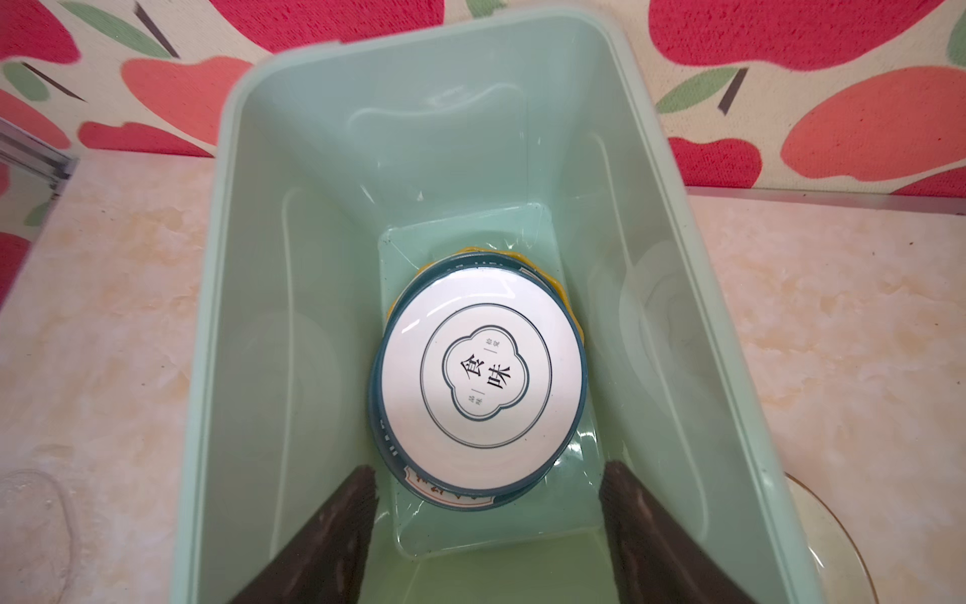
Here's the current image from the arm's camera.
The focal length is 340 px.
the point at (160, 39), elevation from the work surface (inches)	5.6
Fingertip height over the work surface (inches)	9.7
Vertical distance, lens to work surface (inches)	13.8
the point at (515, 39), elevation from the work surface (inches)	7.2
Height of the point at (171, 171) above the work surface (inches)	0.0
